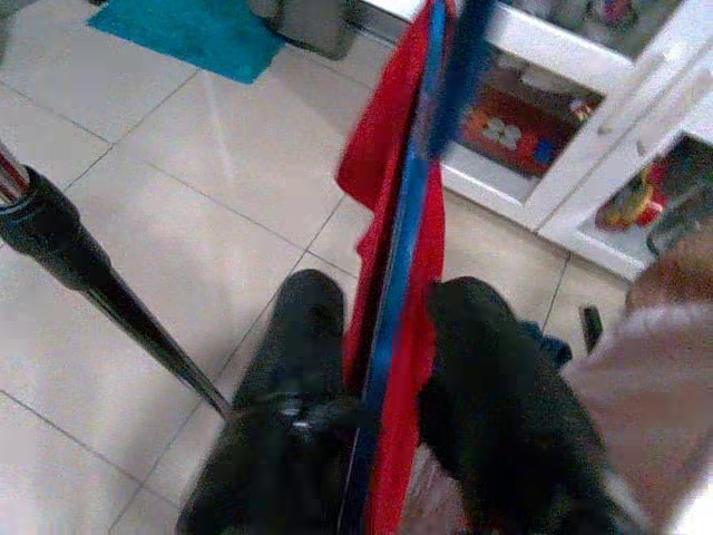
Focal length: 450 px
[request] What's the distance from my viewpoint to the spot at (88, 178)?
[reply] 99 centimetres
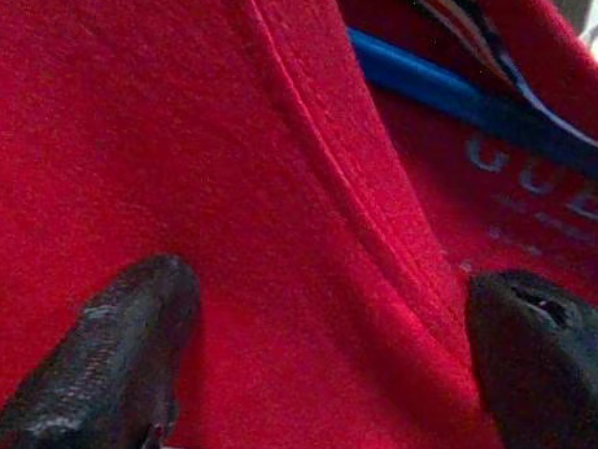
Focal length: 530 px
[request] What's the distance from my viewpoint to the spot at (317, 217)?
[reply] 9 centimetres
